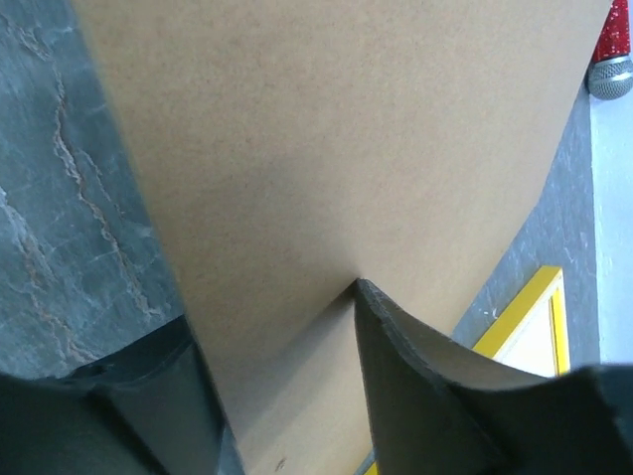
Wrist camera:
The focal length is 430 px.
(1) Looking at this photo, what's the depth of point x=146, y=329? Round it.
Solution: About 17 cm.
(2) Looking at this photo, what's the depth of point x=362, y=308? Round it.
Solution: About 13 cm.
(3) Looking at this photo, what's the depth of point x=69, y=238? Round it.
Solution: About 15 cm.
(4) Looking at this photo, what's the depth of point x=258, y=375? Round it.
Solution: About 14 cm.
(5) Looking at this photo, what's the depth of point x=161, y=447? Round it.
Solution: About 7 cm.
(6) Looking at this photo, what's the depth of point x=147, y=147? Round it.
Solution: About 8 cm.
